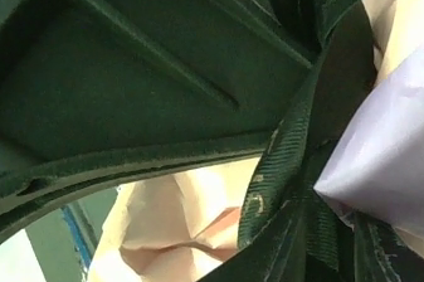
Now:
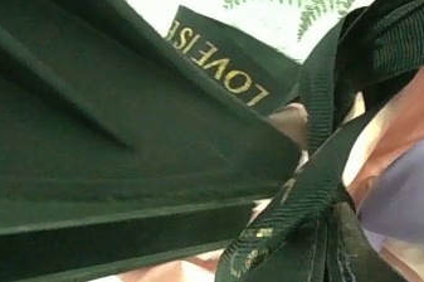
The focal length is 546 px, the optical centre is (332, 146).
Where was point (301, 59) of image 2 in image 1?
hidden
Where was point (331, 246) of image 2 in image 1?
on the gripper
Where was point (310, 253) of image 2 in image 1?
on the gripper
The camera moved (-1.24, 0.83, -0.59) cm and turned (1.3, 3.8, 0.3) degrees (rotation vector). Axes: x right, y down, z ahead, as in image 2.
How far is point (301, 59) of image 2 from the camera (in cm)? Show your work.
Same point in image 1: hidden, so can't triangulate
Depth by eye ≈ 23.0 cm
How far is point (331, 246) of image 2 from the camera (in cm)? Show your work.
Same point in image 1: it moves with the camera, so can't triangulate
Depth by eye ≈ 10.8 cm
